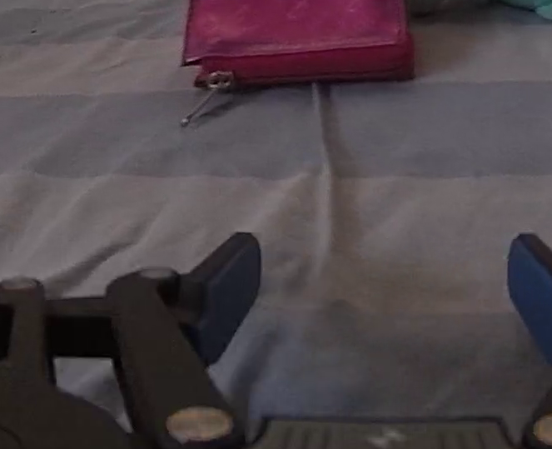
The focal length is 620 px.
Point (277, 95) is at a depth of 0.267 metres.
Taking depth into account, point (277, 95) and point (466, 339) are 0.147 metres apart.
Of point (235, 271) and point (261, 406), the shallower in depth is point (235, 271).
Point (136, 57) lies at roughly 0.316 metres from the camera.
Of point (466, 339) and point (17, 266), the one farther from the camera is point (17, 266).
